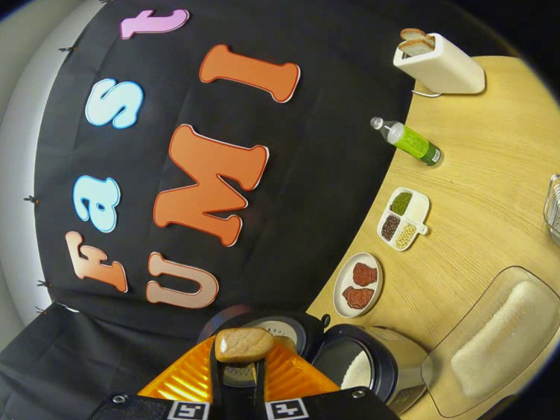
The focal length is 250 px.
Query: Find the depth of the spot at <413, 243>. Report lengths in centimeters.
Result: 51.4 cm
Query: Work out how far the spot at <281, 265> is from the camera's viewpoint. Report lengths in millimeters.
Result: 866 mm
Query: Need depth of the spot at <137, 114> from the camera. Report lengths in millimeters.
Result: 616 mm
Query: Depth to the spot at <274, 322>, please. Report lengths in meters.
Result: 0.370 m
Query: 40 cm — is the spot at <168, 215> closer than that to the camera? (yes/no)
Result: no
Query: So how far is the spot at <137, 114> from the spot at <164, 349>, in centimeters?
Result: 122.6 cm
